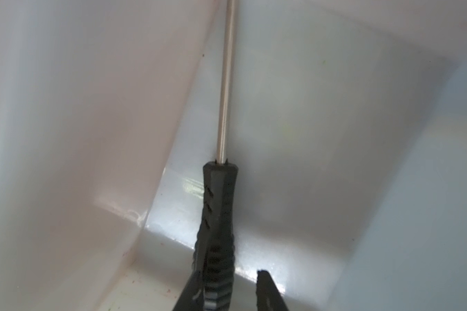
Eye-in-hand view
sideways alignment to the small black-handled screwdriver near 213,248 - left by 1 cm
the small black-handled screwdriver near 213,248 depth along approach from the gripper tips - 1 cm
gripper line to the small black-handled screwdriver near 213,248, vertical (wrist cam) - up by 1 cm
